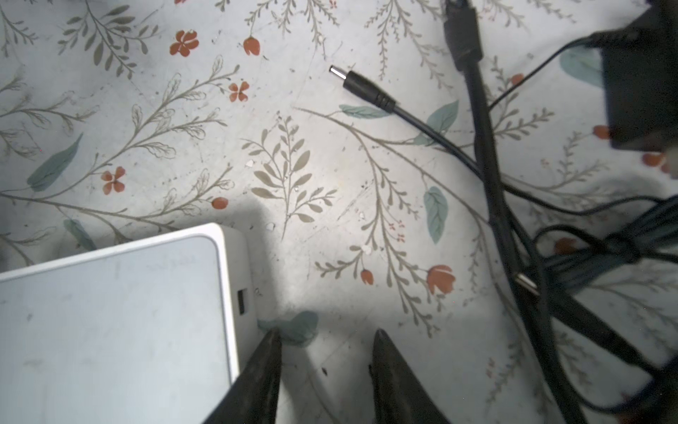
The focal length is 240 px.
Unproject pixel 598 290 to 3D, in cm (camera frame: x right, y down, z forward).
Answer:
(10.9, 3.1, 9.5)

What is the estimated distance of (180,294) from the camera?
8.5 centimetres

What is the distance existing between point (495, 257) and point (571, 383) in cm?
4.9

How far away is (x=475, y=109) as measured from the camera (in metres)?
0.10

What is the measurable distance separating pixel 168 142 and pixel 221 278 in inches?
3.12

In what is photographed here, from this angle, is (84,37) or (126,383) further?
(84,37)

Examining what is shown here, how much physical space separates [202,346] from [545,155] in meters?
0.16

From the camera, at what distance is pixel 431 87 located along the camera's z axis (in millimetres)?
117

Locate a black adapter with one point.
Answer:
[642,84]

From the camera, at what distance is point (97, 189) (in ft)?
0.39

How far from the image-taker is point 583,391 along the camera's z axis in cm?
8.9

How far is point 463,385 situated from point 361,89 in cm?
12.5

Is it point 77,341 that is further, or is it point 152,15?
point 152,15

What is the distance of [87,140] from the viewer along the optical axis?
126 mm

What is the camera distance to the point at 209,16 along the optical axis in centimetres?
13.6

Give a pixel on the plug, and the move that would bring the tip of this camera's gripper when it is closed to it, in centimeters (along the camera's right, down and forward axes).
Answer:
(361, 86), offset (1.8, -10.4, 1.9)

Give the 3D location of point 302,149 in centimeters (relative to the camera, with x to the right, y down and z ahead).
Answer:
(-1.2, -2.6, 11.6)

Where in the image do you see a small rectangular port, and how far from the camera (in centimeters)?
[242, 292], 9.4 centimeters

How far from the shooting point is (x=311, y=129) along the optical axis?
0.386 feet

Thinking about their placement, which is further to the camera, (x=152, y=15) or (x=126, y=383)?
(x=152, y=15)
